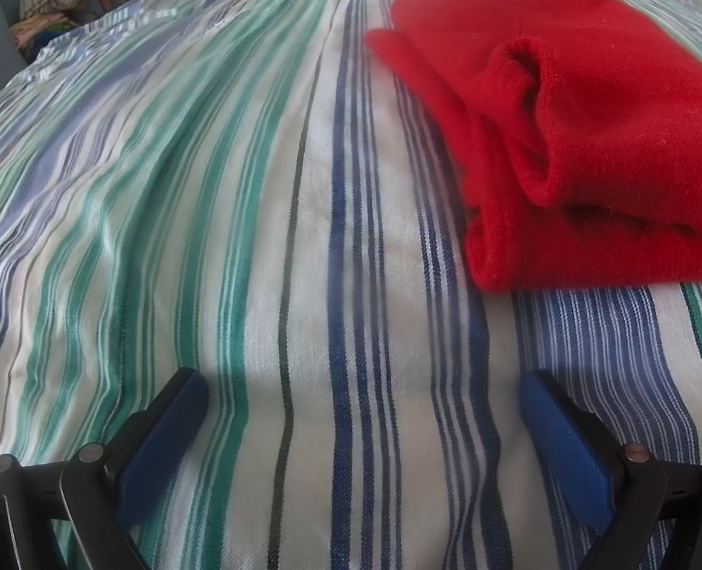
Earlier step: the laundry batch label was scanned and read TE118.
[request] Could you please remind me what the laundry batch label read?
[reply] The laundry batch label read TE118.
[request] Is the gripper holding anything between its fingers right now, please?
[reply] No, nothing is held.
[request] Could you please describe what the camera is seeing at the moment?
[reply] The view looks across a white cloth with green and blue stripes, which has some soft creases. A folded red fabric item rests on it toward the upper right. Two dark gripper fingers with blue pads reach in from the bottom of the picture.
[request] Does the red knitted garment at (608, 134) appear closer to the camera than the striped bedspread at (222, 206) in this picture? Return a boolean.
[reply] True
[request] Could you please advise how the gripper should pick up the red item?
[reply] Pinch it gently through its folded layers and lift slowly so that it stays folded.
